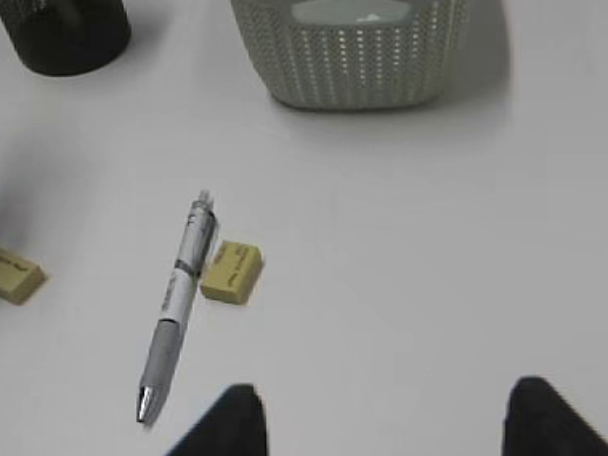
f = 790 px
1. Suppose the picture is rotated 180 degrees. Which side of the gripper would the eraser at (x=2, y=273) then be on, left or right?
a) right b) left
a
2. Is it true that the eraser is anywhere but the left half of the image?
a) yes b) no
b
